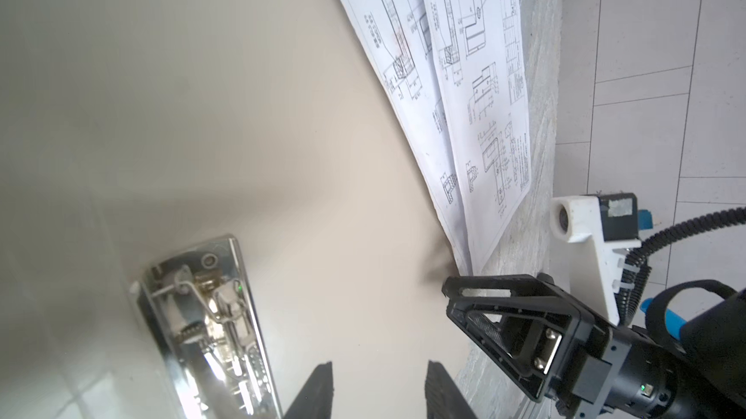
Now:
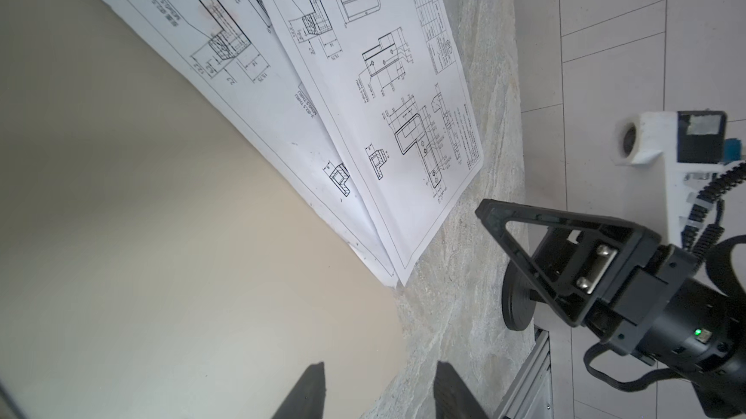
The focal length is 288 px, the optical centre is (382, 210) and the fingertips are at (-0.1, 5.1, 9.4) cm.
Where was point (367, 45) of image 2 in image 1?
[475, 75]
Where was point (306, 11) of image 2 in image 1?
[447, 44]
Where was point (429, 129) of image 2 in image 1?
[501, 152]
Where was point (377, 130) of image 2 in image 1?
[473, 149]
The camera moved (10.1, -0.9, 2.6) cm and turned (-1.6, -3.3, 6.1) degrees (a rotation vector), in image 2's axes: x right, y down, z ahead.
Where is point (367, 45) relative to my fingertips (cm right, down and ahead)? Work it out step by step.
Same point in image 1: (475, 75)
Lens distortion: small
Without the rotation = (475, 75) rotated by (1.6, 3.3, -6.1) degrees = (479, 52)
Disparity in x = 479 - 367 = 112 px
Pixels from centre = 479 - 382 = 97 px
Depth = (focal length · move right - pixels from centre · move ahead) / disparity = (288 · 10.1 - 97 · 2.6) / 112 = (2908.8 - 252.2) / 112 = 2656.6 / 112 = 23.7 cm
Right of the camera ≈ -1.3 cm
Down from the camera ≈ -12.7 cm
Offset = (right, down, depth) - fingertips = (-1.3, -12.7, 23.7) - (-0.1, 5.1, 9.4) = (-1.2, -17.8, 14.3) cm
Between the fingers? no
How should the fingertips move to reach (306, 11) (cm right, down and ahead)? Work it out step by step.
Same point in image 1: (447, 44)
Lens distortion: small
Without the rotation = (447, 44) rotated by (1.6, 3.3, -6.1) degrees = (447, 24)
Disparity in x = 447 - 306 = 141 px
Pixels from centre = 447 - 382 = 65 px
Depth = (focal length · move right - pixels from centre · move ahead) / disparity = (288 · 10.1 - 65 · 2.6) / 141 = (2908.8 - 169) / 141 = 2739.8 / 141 = 19.4 cm
Right of the camera ≈ -5.1 cm
Down from the camera ≈ -12.6 cm
Offset = (right, down, depth) - fingertips = (-5.1, -12.6, 19.4) - (-0.1, 5.1, 9.4) = (-5.0, -17.7, 10.0) cm
Between the fingers? no
